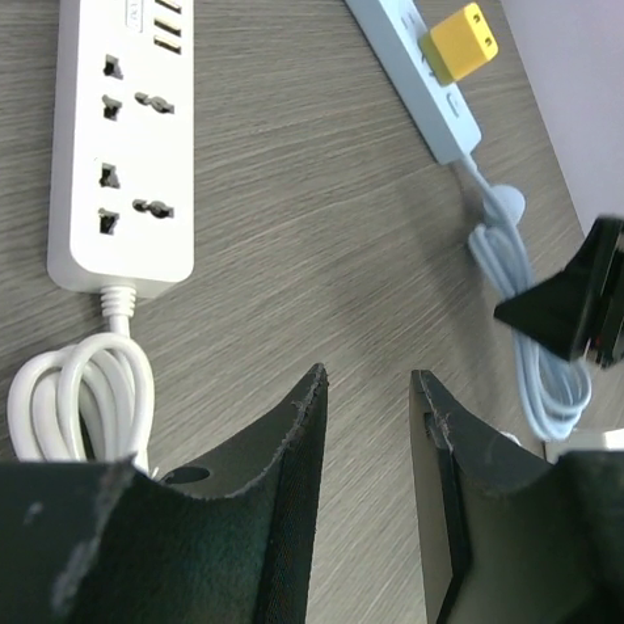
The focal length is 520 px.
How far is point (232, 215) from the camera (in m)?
0.279
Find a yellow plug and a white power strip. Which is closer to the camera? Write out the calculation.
Yellow plug: pixel (459, 39), depth: about 38.8 cm
White power strip: pixel (121, 126), depth: about 21.3 cm
Depths: 21.3 < 38.8
Answer: white power strip
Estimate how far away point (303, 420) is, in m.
0.100
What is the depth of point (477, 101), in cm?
50.3
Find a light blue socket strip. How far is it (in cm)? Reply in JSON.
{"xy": [414, 76], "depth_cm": 39.4}
